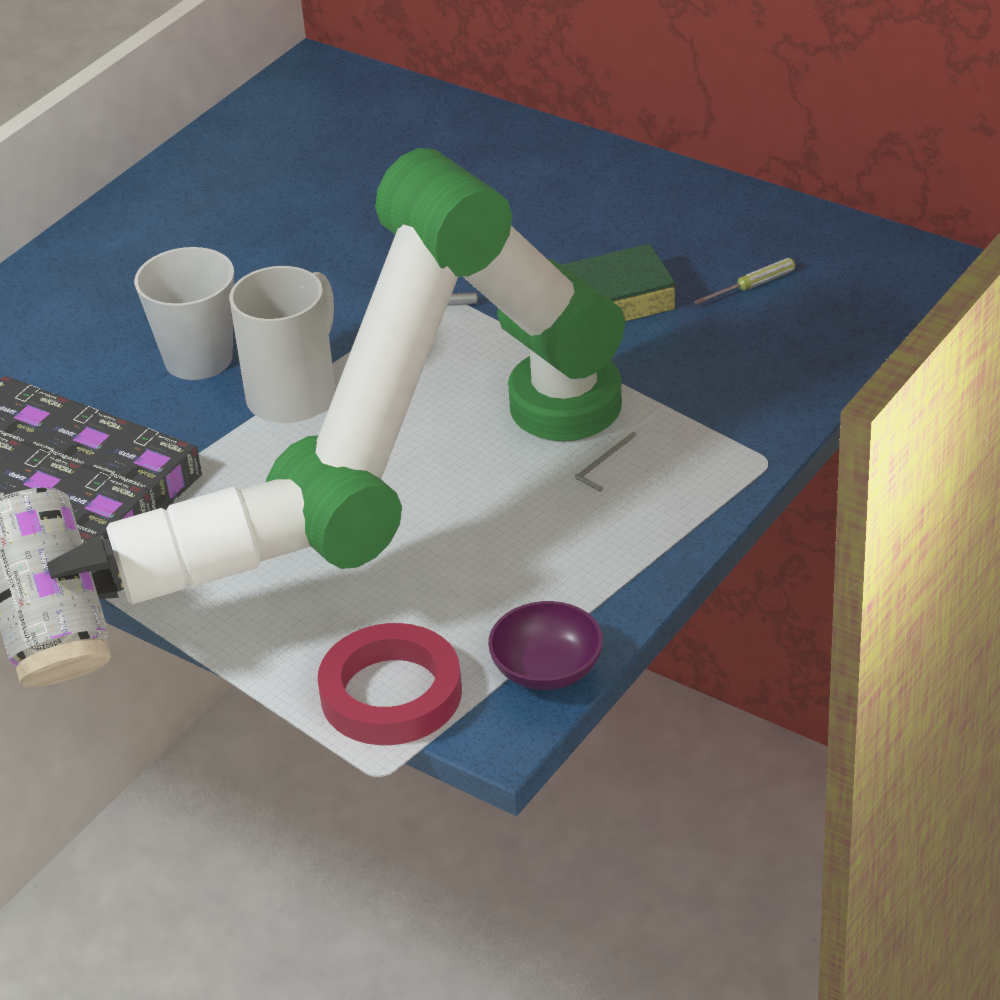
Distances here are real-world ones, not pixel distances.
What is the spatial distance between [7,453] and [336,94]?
0.682 m

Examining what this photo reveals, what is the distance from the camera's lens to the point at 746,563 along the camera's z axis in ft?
9.334

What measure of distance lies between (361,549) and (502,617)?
0.413 ft

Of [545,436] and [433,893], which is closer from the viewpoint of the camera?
[545,436]

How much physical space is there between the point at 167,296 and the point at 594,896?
2.974ft

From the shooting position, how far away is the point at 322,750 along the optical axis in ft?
9.829

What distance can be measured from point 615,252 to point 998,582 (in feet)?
2.357

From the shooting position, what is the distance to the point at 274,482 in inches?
77.56

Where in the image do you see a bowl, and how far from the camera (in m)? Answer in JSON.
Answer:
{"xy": [545, 644], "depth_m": 1.995}

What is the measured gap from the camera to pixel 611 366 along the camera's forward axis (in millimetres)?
2216

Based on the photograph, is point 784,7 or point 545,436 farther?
point 784,7

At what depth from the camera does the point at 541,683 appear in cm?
193.1

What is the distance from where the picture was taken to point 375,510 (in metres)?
1.959

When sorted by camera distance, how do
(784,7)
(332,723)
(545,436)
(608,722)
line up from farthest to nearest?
(608,722), (784,7), (545,436), (332,723)

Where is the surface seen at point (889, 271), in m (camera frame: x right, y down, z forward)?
(0.372, -0.218, 2.362)

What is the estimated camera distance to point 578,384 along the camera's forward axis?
2.178 metres

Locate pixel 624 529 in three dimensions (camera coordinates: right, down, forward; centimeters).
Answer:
(10.6, 2.5, 210.1)

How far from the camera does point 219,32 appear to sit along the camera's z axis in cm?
263.0
